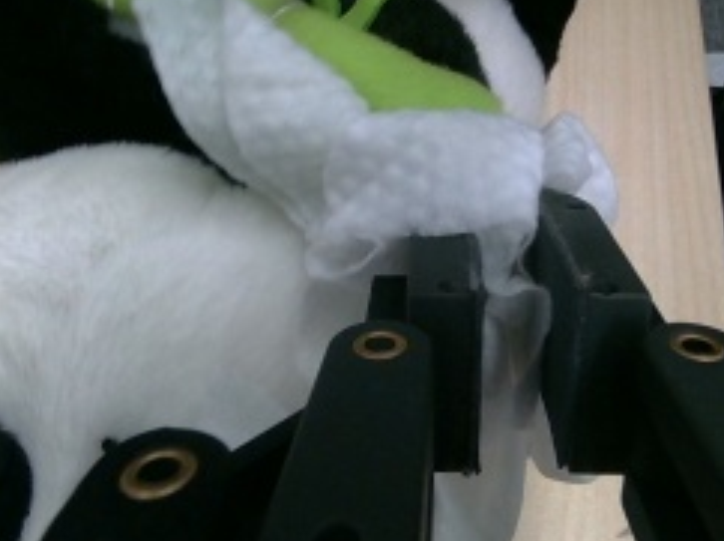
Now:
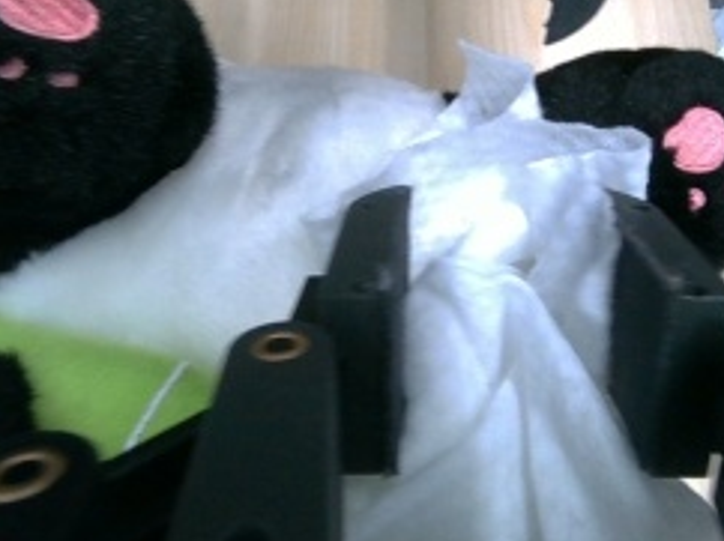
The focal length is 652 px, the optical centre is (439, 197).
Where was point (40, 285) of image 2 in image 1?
out of view
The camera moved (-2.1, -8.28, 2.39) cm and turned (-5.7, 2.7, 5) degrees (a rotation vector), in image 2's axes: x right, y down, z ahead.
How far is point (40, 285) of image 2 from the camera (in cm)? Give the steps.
Match in image 1: out of view, so can't triangulate
Depth by eye: about 10.2 cm
